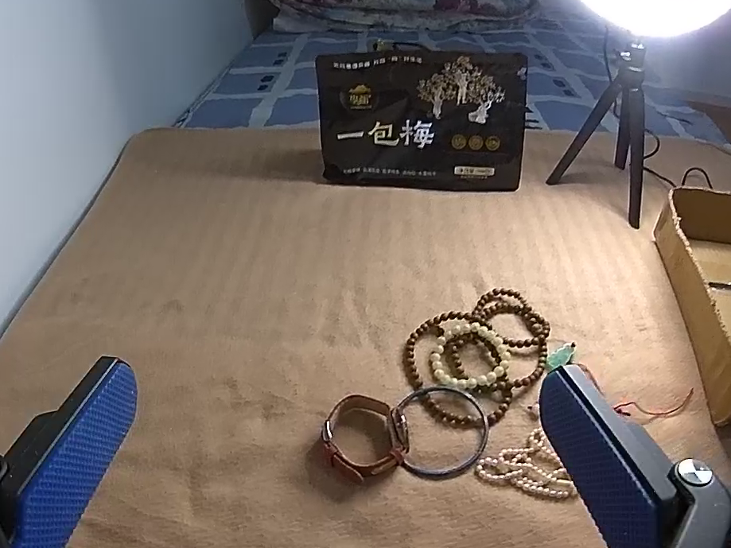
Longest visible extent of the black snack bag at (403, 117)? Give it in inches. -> 9.2
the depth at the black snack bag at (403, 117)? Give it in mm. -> 546
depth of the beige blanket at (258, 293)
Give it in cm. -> 44.2
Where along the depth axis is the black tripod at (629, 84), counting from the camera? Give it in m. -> 0.460
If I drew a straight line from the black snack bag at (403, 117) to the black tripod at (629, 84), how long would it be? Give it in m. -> 0.267
